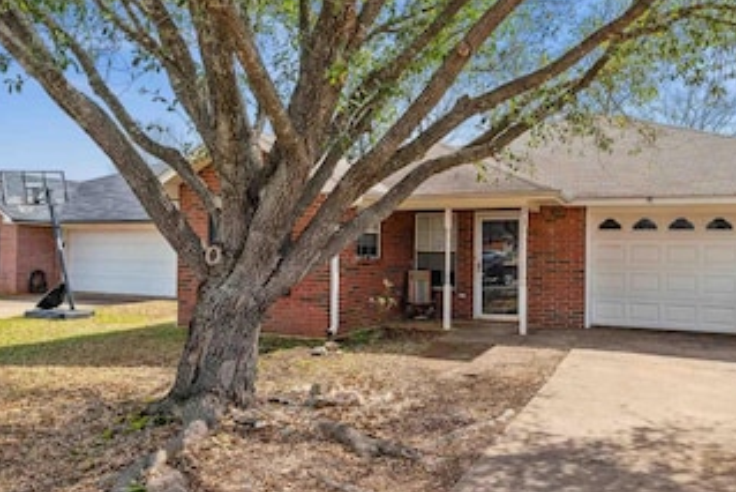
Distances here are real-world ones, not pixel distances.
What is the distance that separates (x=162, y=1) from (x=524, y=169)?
814 cm

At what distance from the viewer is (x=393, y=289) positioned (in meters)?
12.9

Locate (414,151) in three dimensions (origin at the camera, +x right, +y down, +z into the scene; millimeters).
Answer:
(446, -825, 5804)

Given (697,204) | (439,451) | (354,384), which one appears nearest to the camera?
(439,451)

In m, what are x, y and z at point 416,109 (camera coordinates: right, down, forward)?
(0.44, -1.12, 5.48)

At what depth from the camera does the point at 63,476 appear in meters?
4.62

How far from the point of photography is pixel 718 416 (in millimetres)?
5578

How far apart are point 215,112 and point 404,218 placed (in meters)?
7.46

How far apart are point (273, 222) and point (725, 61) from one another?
4.88 meters

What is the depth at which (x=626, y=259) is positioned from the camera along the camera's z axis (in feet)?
37.8

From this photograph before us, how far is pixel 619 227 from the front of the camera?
1164 cm

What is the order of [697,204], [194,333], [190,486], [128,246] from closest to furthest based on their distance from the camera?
[190,486]
[194,333]
[697,204]
[128,246]

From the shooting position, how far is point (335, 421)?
223 inches

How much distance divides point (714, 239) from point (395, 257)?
236 inches

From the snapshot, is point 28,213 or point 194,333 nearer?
point 194,333

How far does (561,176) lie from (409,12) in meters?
6.79

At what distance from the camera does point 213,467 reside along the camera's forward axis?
14.7ft

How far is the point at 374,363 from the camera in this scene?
28.6ft

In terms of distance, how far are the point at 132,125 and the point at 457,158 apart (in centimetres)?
299

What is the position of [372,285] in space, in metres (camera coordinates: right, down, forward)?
(0.15, 0.79, 12.23)

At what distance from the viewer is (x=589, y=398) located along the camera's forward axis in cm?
629

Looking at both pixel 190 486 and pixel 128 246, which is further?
pixel 128 246

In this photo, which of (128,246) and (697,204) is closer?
(697,204)
